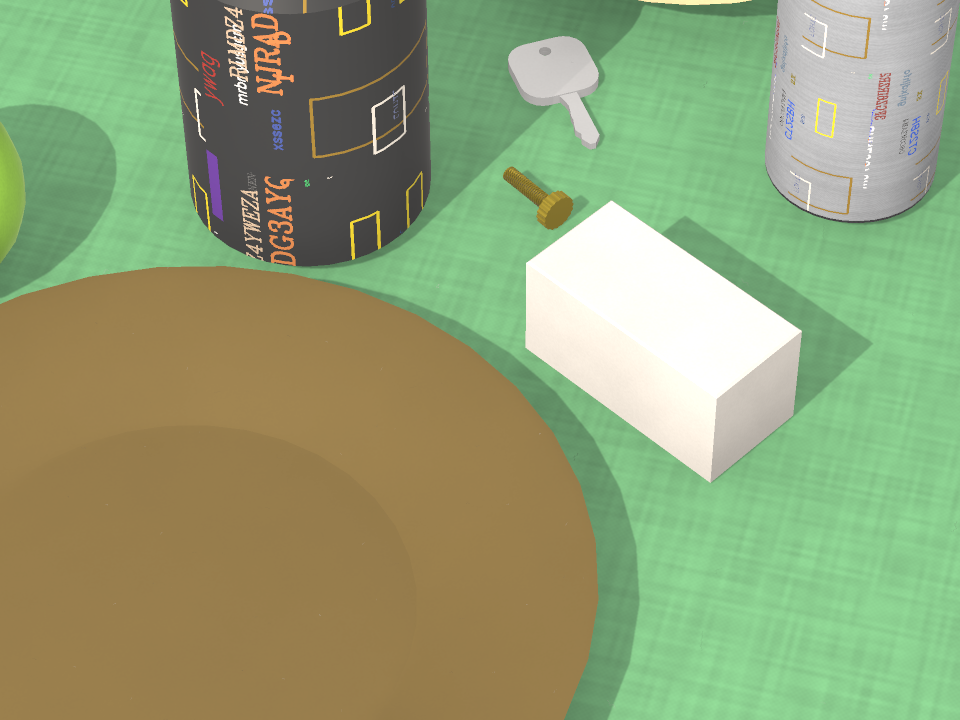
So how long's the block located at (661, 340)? approximately 3.3 in
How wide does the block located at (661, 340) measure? approximately 2.0 in
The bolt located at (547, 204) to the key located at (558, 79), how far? approximately 2.5 in
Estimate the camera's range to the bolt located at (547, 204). approximately 37.4 in
